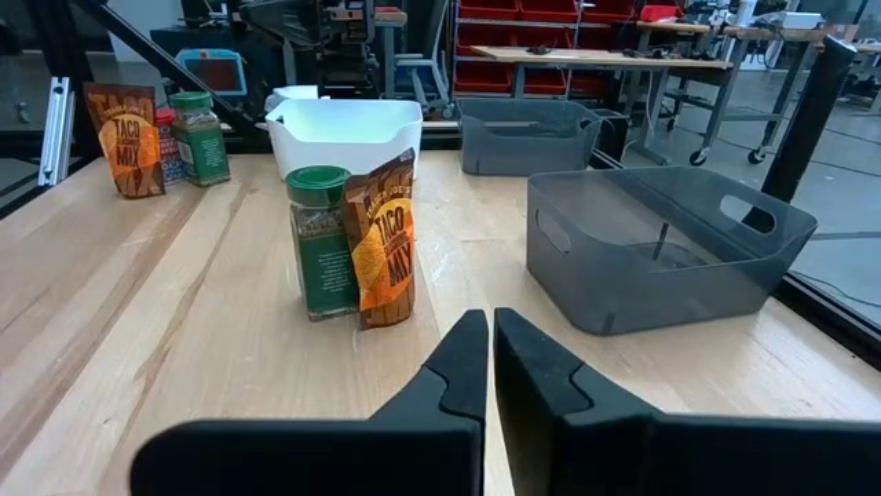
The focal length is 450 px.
Approaching the green-lidded jar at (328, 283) to sweep it over to the brown packet at (120, 104): come at it from the right or left, in camera terms?
[A] right
[B] left
A
Would the left-right distance between the green-lidded jar and the brown packet at (120, 104) start shrinking if the green-lidded jar rolled toward the left of the picture?
[A] no
[B] yes
B
If you kept only the pixel columns with index below width / 2, would the dark grey bin at (643, 262) still be visible?
[A] yes
[B] no
B
If a depth cutoff kept only the closer of the brown packet at (120, 104) and the green-lidded jar, would the brown packet at (120, 104) be kept?
[A] yes
[B] no
B
